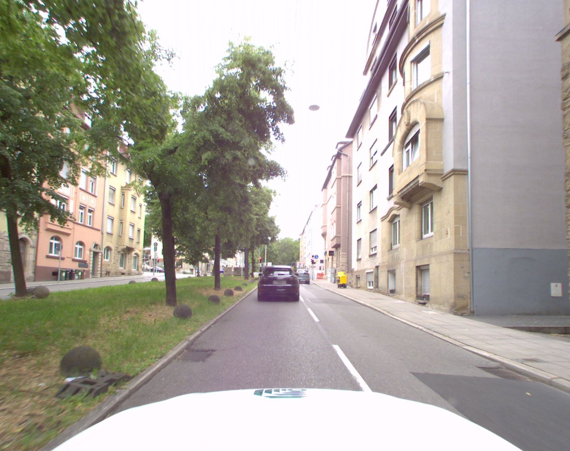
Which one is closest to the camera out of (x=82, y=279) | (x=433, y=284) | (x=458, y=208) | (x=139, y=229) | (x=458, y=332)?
(x=458, y=332)

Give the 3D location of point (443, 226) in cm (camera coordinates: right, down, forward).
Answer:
(640, 9, 1337)

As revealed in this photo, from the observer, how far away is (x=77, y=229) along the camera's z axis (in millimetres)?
28865

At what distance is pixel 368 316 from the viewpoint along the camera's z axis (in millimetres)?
11065

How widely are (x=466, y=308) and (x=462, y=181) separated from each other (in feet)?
15.6

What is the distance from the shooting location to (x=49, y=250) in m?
26.0

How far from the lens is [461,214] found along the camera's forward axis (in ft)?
41.3

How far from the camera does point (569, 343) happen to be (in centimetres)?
702

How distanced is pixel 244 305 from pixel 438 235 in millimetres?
8560

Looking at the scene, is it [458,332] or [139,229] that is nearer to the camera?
[458,332]

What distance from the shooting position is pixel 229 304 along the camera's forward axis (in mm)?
12373

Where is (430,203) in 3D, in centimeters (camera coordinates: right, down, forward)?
(667, -93, 1532)

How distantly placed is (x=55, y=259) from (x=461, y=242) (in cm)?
2889

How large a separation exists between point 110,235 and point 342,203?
83.2ft

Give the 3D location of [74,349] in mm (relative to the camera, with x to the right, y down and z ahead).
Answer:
(-3178, 1845, 4602)

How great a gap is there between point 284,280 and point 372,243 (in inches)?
445

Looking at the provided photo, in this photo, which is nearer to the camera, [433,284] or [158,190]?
[158,190]

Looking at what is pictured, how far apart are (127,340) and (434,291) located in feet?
39.9

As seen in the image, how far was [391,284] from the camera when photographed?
19.4 metres

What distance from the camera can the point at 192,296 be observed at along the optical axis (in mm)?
12827

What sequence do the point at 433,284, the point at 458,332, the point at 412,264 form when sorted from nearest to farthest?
the point at 458,332
the point at 433,284
the point at 412,264

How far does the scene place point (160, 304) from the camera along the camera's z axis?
1006 cm

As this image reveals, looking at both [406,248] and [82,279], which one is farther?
[82,279]
